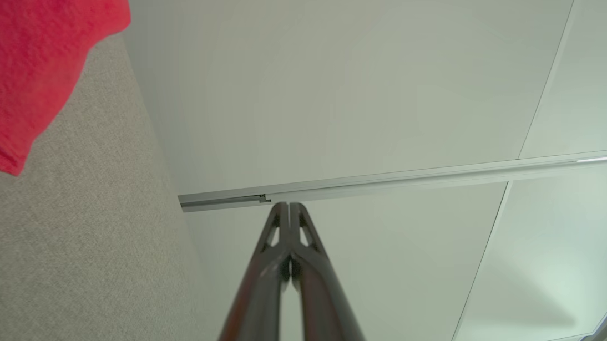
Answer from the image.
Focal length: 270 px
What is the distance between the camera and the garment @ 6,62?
approx. 114 mm

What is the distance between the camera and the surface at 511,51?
approx. 597 mm

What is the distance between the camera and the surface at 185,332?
approx. 370 mm

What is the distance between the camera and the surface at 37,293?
approx. 155 mm

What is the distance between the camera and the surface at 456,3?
approx. 537 mm

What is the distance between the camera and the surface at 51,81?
approx. 136 mm

